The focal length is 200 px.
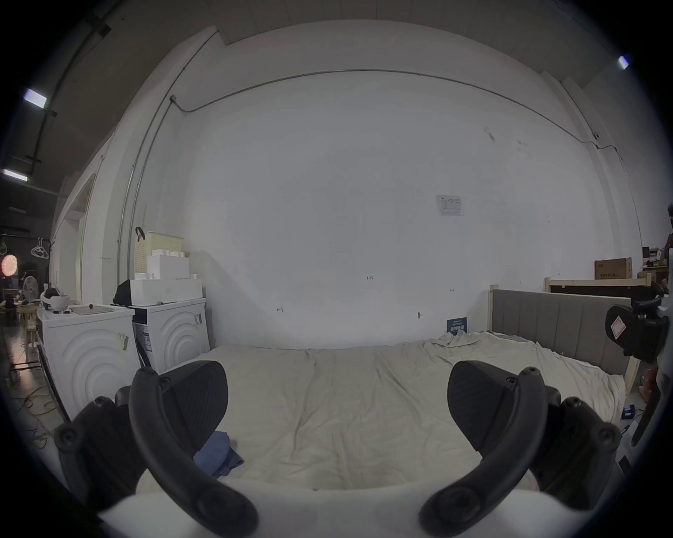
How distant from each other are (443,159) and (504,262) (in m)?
0.988

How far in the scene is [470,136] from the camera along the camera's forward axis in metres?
1.321

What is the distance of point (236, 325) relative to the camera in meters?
1.389

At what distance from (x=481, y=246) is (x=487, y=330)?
25.48 inches

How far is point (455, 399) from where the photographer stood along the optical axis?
0.229 feet

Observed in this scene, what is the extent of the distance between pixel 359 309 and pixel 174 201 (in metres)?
2.067

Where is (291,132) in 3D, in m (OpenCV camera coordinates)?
(-0.386, -1.180, 1.431)

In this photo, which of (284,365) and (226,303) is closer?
(284,365)

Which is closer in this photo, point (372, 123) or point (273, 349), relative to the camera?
point (273, 349)

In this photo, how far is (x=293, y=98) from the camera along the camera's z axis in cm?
145.0

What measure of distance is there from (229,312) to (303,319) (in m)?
0.615

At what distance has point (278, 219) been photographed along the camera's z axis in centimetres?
140.6

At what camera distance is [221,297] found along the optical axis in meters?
1.413

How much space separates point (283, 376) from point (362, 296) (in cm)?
73.2

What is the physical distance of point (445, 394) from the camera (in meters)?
0.575

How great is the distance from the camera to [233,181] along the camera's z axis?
145.6cm

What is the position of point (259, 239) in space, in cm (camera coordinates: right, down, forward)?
(-57.7, -23.0, 141.1)

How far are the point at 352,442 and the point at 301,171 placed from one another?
63.75 inches

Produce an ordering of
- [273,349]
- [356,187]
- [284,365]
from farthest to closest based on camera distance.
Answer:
[356,187]
[273,349]
[284,365]

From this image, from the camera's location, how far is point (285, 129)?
1438 mm

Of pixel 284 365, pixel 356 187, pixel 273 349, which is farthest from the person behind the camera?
pixel 356 187

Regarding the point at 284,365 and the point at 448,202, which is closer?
the point at 284,365

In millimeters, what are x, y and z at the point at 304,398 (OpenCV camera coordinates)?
(-122, 489, 650)
